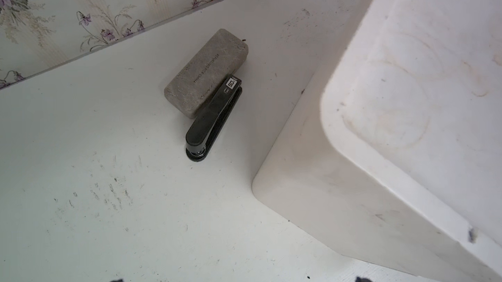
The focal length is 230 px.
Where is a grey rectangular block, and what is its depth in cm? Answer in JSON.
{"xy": [220, 56], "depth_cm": 41.0}
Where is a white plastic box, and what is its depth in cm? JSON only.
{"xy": [421, 163], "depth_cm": 13.1}
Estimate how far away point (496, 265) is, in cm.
11.7
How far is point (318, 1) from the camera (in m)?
0.497
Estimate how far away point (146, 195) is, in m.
0.380
